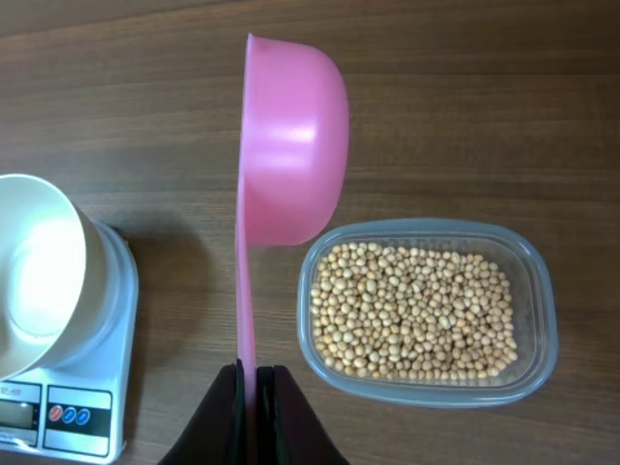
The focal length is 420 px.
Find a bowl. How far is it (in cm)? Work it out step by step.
Pixel: (429, 233)
Edges: (297, 313), (554, 313)
Apparent size = 554 − 297 = 257 px
Physical size ≈ 16.0 cm
Depth = focal length × physical size ÷ apparent size = 420 × 16.0 ÷ 257 = 26.1 cm
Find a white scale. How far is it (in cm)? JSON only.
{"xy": [49, 412], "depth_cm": 37.3}
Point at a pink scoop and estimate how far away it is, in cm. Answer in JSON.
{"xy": [296, 115], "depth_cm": 11.5}
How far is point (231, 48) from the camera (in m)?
0.456
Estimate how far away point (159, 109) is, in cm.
45.8
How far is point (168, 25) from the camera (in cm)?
48.7
